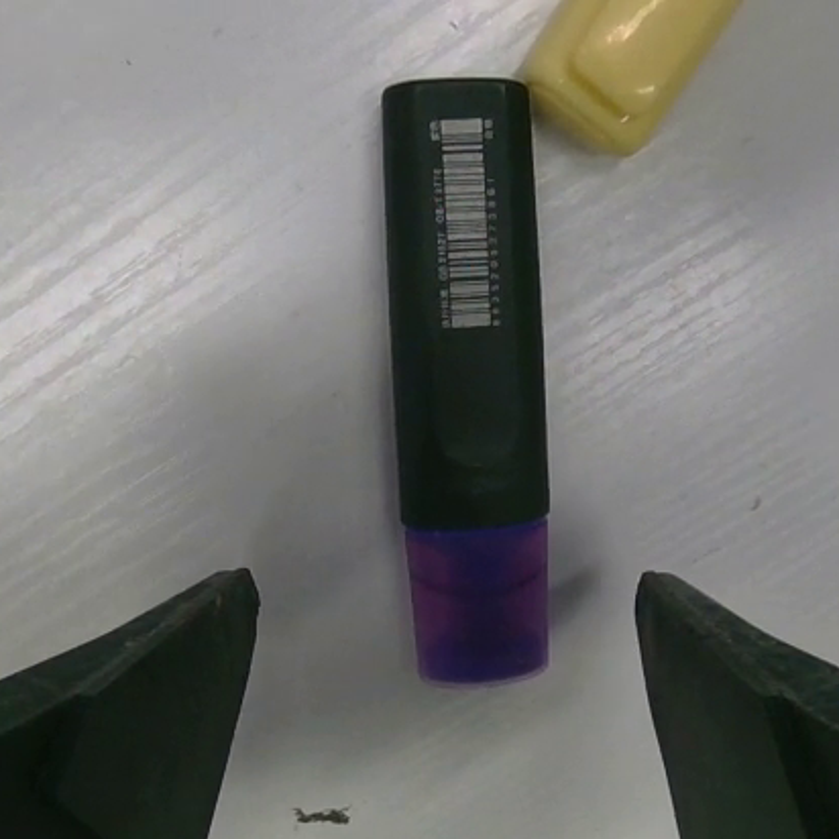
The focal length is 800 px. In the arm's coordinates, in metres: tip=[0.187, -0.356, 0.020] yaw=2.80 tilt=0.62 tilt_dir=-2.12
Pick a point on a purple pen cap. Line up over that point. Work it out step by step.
Purple pen cap: at (477, 579)
Going straight down, the gripper lands at: (444, 586)
Gap right in the picture ≈ 0.006 m
Gap up in the picture ≈ 0.003 m
Picture right, in the arm's axes = (cos(yaw), sin(yaw)) = (cos(2.80), sin(2.80)) = (-0.942, 0.335)
Picture up, in the arm's axes = (-sin(yaw), cos(yaw)) = (-0.335, -0.942)
Move = gap right * picture right + gap up * picture up = 0.006 * (-0.942, 0.335) + 0.003 * (-0.335, -0.942) = (-0.007, -0.001) m
New position = tip + move = (0.187, -0.356) + (-0.007, -0.001) = (0.180, -0.357) m
Distance to move = sqrt((-0.007)^2 + (-0.001)^2) = 0.007 m
Lined up to begin with (within 0.02 m)? 0.007 < 0.02, so yes
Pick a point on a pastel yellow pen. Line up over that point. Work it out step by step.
Pastel yellow pen: at (607, 66)
Going straight down, the gripper lands at: (444, 586)
Gap right in the picture ≈ 0.026 m
Gap up in the picture ≈ 0.087 m
Picture right, in the arm's axes = (cos(yaw), sin(yaw)) = (cos(2.80), sin(2.80)) = (-0.942, 0.335)
Picture up, in the arm's axes = (-sin(yaw), cos(yaw)) = (-0.335, -0.942)
Move = gap right * picture right + gap up * picture up = 0.026 * (-0.942, 0.335) + 0.087 * (-0.335, -0.942) = (-0.054, -0.073) m
New position = tip + move = (0.187, -0.356) + (-0.054, -0.073) = (0.133, -0.429) m
Distance to move = sqrt((-0.054)^2 + (-0.073)^2) = 0.091 m
Lined up to begin with (within 0.02 m)? 0.091 >= 0.02, so no
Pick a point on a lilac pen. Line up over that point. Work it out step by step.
Lilac pen: at (459, 141)
Going straight down, the gripper lands at: (444, 586)
Gap right in the picture ≈ 0.004 m
Gap up in the picture ≈ 0.077 m
Picture right, in the arm's axes = (cos(yaw), sin(yaw)) = (cos(2.80), sin(2.80)) = (-0.942, 0.335)
Picture up, in the arm's axes = (-sin(yaw), cos(yaw)) = (-0.335, -0.942)
Move = gap right * picture right + gap up * picture up = 0.004 * (-0.942, 0.335) + 0.077 * (-0.335, -0.942) = (-0.030, -0.071) m
New position = tip + move = (0.187, -0.356) + (-0.030, -0.071) = (0.157, -0.427) m
Distance to move = sqrt((-0.030)^2 + (-0.071)^2) = 0.077 m
Lined up to begin with (within 0.02 m)? 0.077 >= 0.02, so no
